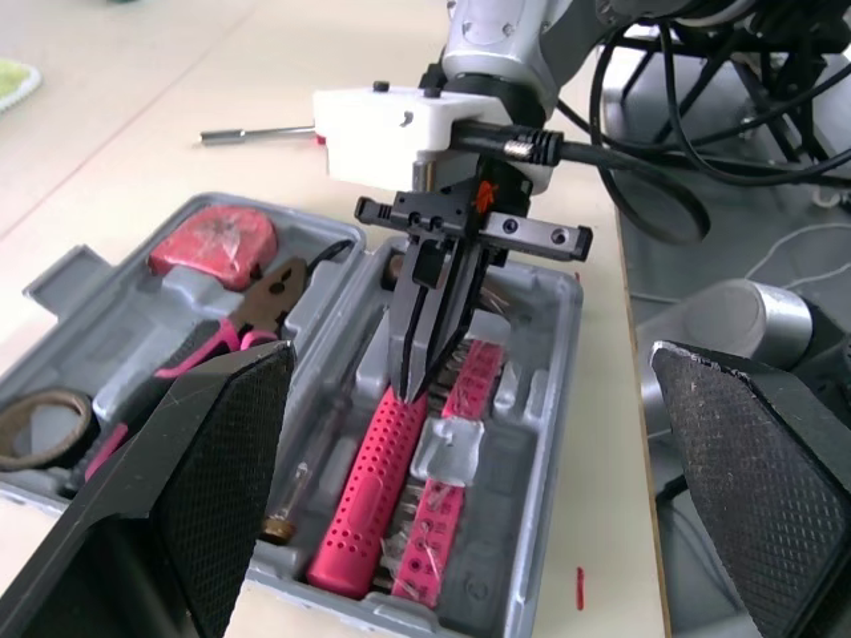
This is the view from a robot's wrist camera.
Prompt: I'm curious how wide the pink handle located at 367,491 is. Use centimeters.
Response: 2.1 cm

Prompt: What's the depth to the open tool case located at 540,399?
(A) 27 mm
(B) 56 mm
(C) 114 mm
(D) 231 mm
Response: D

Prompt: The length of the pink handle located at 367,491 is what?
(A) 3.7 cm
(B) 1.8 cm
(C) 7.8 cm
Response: C

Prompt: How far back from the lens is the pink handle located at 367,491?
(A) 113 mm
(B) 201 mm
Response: B

